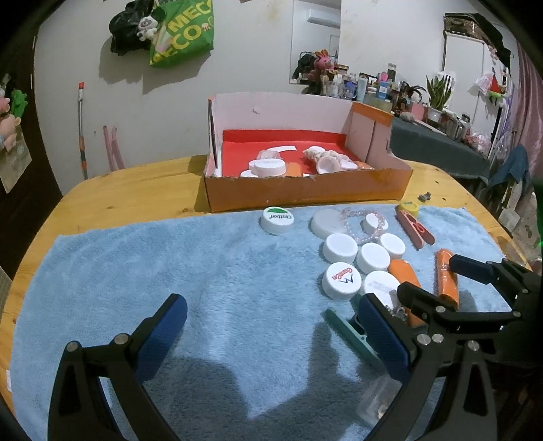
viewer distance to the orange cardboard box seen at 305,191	22.7 cm.
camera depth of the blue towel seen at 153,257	17.5 cm.
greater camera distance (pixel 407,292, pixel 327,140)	Pixel 327,140.
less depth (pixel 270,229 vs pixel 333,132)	Pixel 270,229.
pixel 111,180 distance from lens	31.0 cm.
